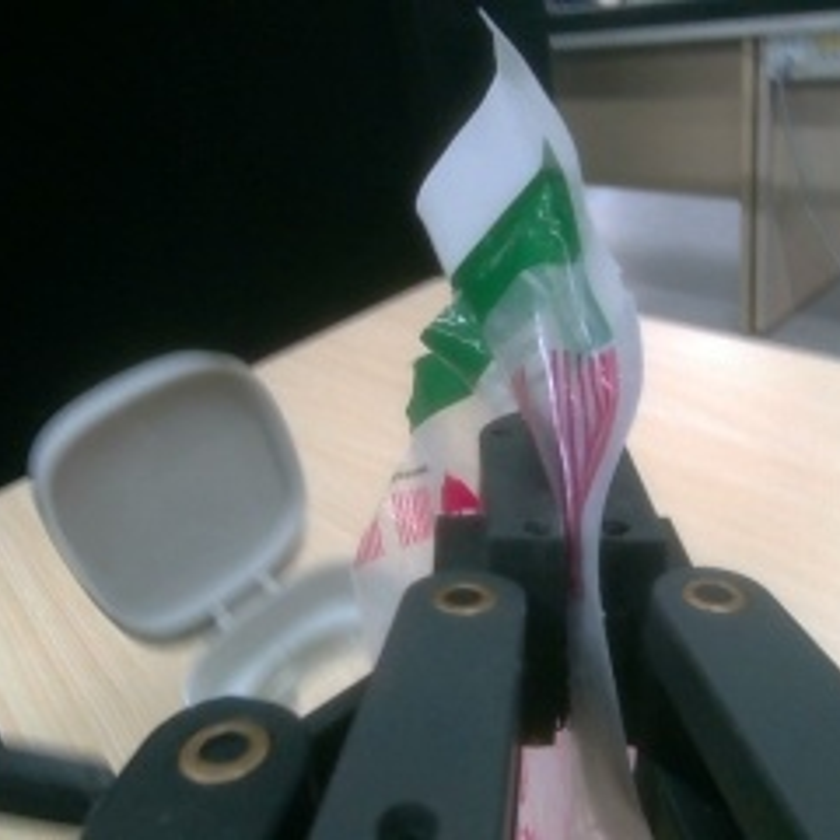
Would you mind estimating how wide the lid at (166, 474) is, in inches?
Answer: About 2.9 in across.
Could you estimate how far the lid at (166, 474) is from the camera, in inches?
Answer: About 8.8 in from the camera.
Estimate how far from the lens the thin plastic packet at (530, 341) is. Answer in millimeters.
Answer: 103 mm, roughly.
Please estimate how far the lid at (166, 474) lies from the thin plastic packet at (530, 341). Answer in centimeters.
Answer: Around 15.6 cm.
